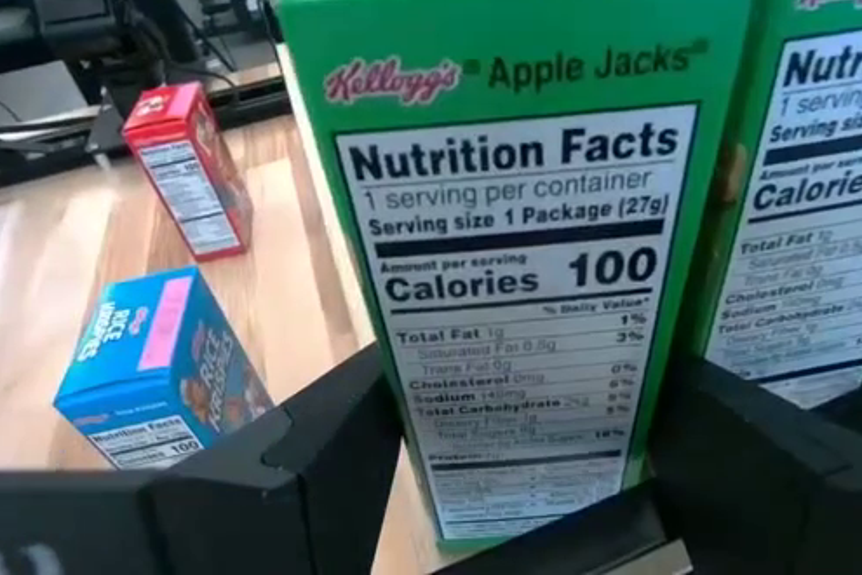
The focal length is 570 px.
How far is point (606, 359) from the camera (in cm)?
8.4
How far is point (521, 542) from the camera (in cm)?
9.8
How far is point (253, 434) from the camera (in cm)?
6.6
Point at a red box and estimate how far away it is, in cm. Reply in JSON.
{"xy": [171, 131], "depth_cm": 39.3}
